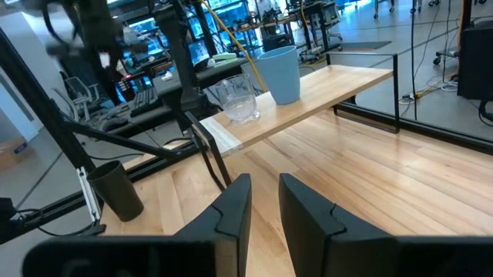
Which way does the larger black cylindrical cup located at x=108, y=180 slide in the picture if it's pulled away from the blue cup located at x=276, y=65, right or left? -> left
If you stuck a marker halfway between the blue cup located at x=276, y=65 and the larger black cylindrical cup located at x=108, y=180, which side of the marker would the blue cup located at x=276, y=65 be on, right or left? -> right
